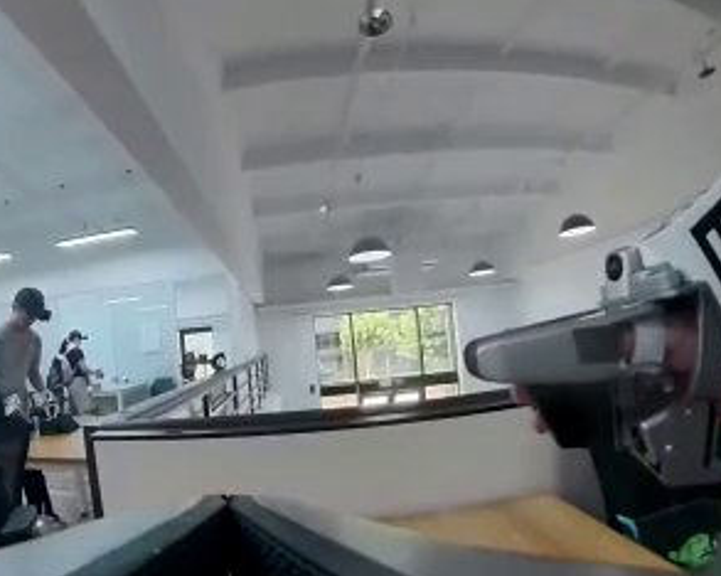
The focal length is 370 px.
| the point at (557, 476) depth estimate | 100 centimetres |
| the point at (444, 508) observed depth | 93 centimetres |
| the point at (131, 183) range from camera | 444 centimetres |
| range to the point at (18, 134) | 268 centimetres |
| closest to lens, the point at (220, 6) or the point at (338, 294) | the point at (220, 6) |
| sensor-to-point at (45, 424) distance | 156 centimetres |
